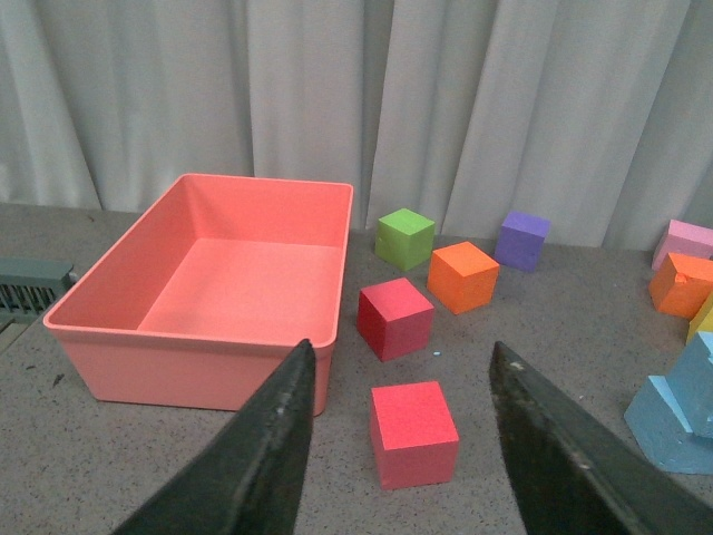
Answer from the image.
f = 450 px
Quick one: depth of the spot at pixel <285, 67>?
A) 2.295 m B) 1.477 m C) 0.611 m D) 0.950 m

C

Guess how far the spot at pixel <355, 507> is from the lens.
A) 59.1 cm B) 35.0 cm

B

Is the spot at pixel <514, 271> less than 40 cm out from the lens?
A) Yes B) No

B

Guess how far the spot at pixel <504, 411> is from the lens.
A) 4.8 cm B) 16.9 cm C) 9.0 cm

C

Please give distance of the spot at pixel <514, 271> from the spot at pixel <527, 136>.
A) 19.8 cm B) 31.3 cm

A

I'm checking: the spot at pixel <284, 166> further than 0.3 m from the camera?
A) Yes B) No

A

